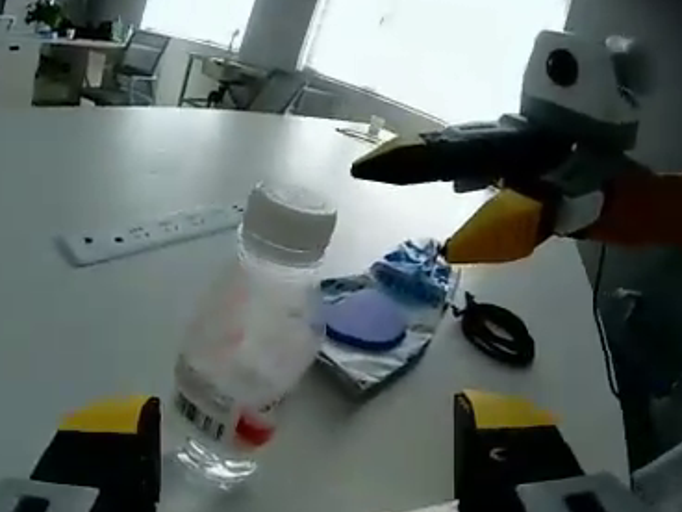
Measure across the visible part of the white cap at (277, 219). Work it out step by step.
Physical size ~ 2.9 cm
Edges: (247, 211), (331, 234)
Size in pixels = sqrt((331 - 247)**2 + (234 - 211)**2) = 87 px
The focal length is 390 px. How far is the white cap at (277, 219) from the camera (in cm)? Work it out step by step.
Distance = focal length * physical size / size in pixels = 390 * 2.9 / 87 = 13.0 cm
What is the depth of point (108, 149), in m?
0.604
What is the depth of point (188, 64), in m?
2.915
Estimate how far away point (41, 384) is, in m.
0.199
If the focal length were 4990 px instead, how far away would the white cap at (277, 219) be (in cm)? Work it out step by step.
Distance = focal length * physical size / size in pixels = 4990 * 2.9 / 87 = 166.3 cm
